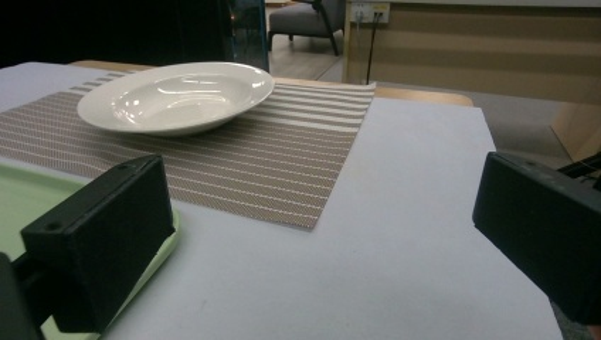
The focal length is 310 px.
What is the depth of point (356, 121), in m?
0.35
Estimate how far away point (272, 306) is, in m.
0.17
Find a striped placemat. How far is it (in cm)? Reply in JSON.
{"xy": [248, 163], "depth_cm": 28.6}
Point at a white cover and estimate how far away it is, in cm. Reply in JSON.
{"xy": [396, 234], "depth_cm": 20.9}
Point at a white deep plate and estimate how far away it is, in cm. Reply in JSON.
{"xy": [176, 97], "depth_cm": 40.2}
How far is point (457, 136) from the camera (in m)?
0.32
